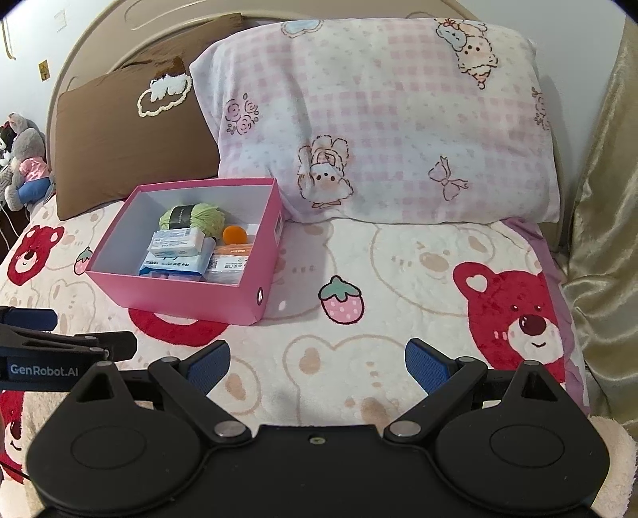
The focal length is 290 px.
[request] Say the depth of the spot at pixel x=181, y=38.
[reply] The depth is 0.433 m.
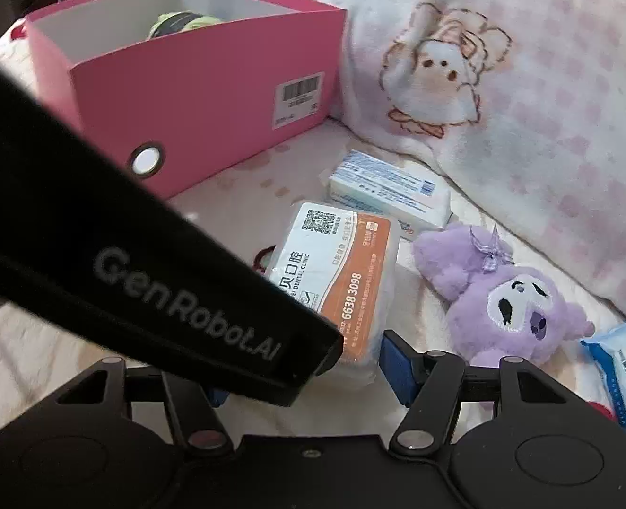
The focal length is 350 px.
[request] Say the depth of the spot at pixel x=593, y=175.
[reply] The depth is 0.189 m.
